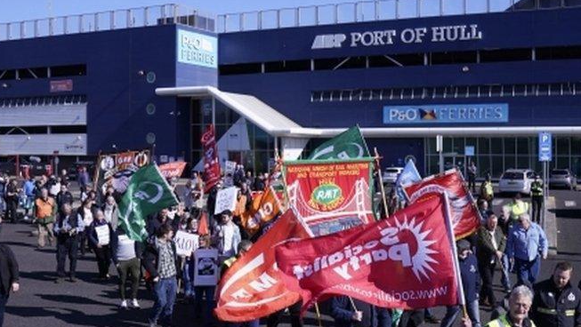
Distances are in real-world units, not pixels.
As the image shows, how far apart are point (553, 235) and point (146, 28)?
42.4m

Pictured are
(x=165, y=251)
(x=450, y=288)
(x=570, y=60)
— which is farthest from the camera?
(x=570, y=60)

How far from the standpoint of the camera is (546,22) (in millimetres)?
52951

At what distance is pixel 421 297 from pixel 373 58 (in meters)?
51.3

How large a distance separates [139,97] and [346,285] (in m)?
55.5

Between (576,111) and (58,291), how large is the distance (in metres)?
41.6

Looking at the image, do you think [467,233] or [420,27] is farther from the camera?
[420,27]

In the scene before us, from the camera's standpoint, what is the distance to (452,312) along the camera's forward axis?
11716 millimetres

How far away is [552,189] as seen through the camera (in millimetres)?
48406

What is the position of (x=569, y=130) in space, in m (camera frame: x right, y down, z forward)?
(16.58, -1.99, 50.99)

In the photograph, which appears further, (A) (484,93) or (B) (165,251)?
(A) (484,93)

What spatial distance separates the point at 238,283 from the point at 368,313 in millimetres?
1530

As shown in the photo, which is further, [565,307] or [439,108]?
[439,108]

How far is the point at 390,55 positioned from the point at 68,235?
138 ft

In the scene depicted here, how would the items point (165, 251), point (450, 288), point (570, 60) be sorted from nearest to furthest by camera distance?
1. point (450, 288)
2. point (165, 251)
3. point (570, 60)

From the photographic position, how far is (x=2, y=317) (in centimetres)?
1258

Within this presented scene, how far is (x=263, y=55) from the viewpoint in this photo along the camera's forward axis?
62.1 m

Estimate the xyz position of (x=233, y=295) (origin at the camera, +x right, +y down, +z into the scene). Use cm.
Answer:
(-64, 148, 975)

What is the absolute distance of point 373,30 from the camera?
58.0 metres

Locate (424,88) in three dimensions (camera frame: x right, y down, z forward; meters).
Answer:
(8.78, -4.92, 56.72)

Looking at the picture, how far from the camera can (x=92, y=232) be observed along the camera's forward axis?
17.8 m

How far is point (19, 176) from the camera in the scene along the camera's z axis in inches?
2500

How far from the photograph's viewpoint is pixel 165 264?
13118mm
